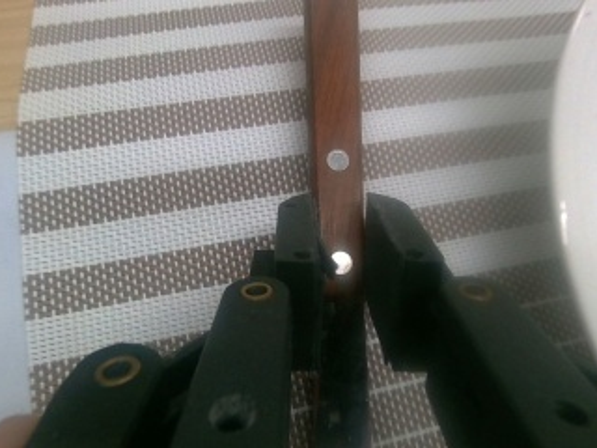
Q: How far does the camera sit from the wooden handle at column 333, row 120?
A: about 101mm
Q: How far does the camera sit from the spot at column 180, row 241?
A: about 114mm
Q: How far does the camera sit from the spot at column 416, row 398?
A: about 109mm
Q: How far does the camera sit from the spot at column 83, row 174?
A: about 116mm
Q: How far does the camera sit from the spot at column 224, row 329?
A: about 65mm
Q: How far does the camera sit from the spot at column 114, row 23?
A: about 135mm
